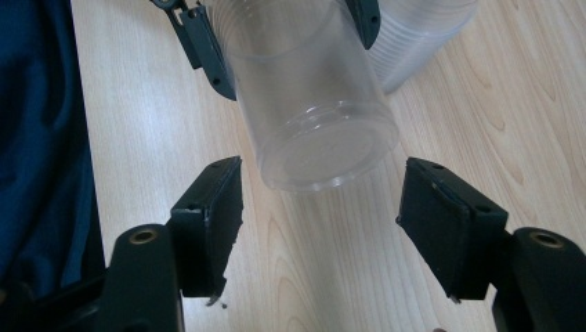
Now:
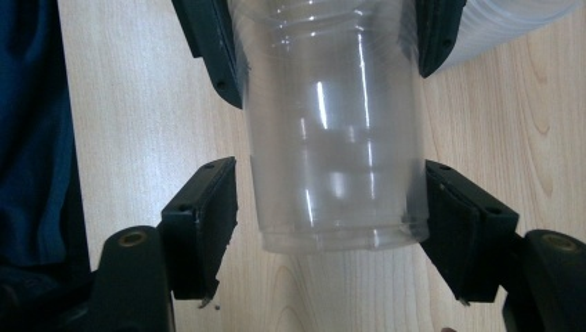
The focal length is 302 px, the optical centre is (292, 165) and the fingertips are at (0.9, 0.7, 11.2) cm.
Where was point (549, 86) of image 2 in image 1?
[495, 89]
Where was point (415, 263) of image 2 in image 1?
[409, 261]
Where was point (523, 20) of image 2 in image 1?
[441, 34]
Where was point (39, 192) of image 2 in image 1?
[63, 242]
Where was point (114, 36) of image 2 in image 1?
[124, 98]
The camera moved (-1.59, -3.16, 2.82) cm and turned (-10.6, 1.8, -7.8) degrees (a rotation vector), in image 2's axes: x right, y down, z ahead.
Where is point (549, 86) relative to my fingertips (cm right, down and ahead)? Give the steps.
In image 1: (495, 89)
Lens distortion: small
Without the rotation = (495, 89) rotated by (10.6, -1.8, 7.8) degrees = (505, 58)
Parallax in x = 505 - 549 = -44 px
Pixels from centre = 505 - 292 = 213 px
Depth = (focal length * move right - pixels from centre * move ahead) / parallax = (302 * (-1.59) - 213 * 2.82) / (-44) = (-480.18 - 600.66) / (-44) = -1080.84 / (-44) = 24.6 cm
Right of the camera ~ 21.2 cm
Down from the camera ~ -6.5 cm
Offset = (right, down, depth) - fingertips = (21.2, -6.5, 24.6) - (0.9, 0.7, 11.2) = (20.3, -7.2, 13.4) cm
Is that point where the fingertips would close? no
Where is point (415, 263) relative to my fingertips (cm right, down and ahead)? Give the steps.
In image 1: (409, 261)
Lens distortion: small
Without the rotation = (409, 261) rotated by (10.6, -1.8, 7.8) degrees = (384, 215)
Parallax in y = 215 - 263 = -48 px
Pixels from centre = 215 - 165 = 50 px
Depth = (focal length * move down - pixels from centre * move ahead) / parallax = (302 * (-3.16) - 50 * 2.82) / (-48) = (-954.32 - 141) / (-48) = -1095.32 / (-48) = 22.8 cm
Right of the camera = (x - centre x) * depth / focal length = (415 - 292) * 22.8 / 302 = 9.3 cm
Down from the camera = (y - centre y) * depth / focal length = (263 - 165) * 22.8 / 302 = 7.4 cm
Offset = (right, down, depth) - fingertips = (9.3, 7.4, 22.8) - (0.9, 0.7, 11.2) = (8.4, 6.7, 11.6) cm
Is that point where the fingertips would close? no
